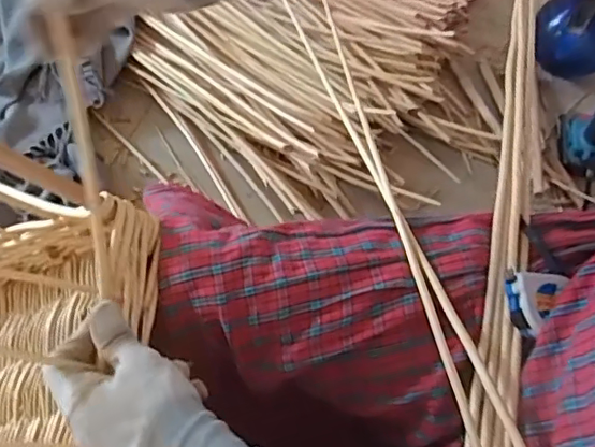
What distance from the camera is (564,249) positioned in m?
0.50

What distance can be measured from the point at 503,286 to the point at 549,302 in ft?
0.12

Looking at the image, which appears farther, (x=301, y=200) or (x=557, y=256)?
(x=301, y=200)

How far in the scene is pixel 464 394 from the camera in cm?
45.4

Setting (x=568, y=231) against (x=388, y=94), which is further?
(x=388, y=94)

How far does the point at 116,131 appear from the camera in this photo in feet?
3.25

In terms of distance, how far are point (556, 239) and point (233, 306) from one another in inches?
10.48

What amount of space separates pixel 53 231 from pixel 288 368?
0.24m

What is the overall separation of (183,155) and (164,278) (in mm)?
526

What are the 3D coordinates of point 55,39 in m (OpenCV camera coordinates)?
(-0.161, -0.122, 0.395)

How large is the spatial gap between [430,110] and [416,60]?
3.42 inches

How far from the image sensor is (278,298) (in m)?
0.48

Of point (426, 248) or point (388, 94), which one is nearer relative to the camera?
point (426, 248)

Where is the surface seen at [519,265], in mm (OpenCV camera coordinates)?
(174, 34, 495)

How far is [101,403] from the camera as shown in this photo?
386 millimetres

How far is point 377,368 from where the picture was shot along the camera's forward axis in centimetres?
49.6

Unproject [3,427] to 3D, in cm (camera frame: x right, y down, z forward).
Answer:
(-27.7, 19.2, 55.0)

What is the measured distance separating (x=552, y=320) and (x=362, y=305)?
0.442 ft

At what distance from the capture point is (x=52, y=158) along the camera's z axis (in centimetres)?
92.0

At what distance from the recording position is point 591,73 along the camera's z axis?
1.04 meters

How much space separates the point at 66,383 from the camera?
0.40 meters
